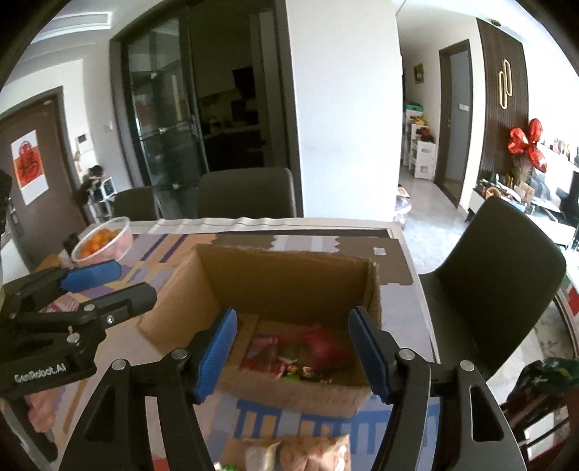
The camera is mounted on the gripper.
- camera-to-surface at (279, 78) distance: 105.6 cm.
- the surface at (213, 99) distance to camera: 136.6 cm.
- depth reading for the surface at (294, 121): 111.3 cm.
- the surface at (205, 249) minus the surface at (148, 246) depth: -30.5 cm.
